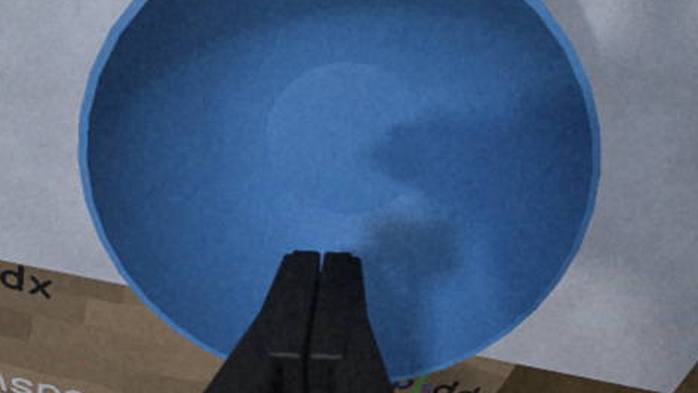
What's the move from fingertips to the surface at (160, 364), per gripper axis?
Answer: 120 millimetres to the left / 148 millimetres down / 118 millimetres forward
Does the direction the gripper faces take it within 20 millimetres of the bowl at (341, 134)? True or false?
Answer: True
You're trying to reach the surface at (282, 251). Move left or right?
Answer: Left
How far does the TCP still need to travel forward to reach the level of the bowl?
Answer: About 113 millimetres
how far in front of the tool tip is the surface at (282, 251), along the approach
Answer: About 100 millimetres
